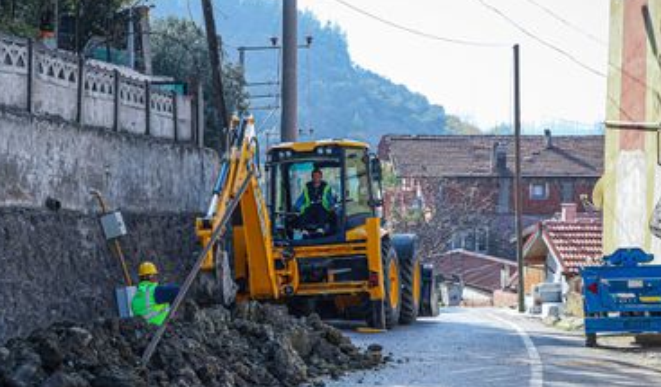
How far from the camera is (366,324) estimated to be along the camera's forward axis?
2155cm

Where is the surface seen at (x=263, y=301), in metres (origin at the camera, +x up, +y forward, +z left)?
(-1.75, 19.63, 1.08)

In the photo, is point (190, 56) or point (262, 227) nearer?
point (262, 227)

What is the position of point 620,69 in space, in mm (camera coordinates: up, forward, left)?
(2774, 27673, -6468)

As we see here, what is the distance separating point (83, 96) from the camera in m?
17.8

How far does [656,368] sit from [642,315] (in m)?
2.41

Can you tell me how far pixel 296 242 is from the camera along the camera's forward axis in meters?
20.3

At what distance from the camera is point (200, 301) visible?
60.5 ft

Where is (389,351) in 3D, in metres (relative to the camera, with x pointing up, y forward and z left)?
(-2.26, 17.44, -0.85)

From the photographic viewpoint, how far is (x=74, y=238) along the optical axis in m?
16.4

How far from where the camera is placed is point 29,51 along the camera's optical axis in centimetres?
1604

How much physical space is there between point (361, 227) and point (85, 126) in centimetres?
521

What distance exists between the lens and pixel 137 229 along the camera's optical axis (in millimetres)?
19045

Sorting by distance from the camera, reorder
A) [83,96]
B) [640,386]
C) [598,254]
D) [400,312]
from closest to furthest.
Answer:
[640,386]
[83,96]
[400,312]
[598,254]

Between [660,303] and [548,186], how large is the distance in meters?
52.1

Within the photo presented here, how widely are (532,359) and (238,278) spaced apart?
5209mm

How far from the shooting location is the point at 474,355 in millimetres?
17036

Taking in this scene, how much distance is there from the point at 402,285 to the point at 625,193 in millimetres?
6822

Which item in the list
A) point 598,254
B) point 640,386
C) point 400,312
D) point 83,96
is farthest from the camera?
point 598,254

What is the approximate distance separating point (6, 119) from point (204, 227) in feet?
9.77

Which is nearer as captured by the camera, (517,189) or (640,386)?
(640,386)

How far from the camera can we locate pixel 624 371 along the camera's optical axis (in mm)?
15832

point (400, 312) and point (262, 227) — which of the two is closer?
point (262, 227)
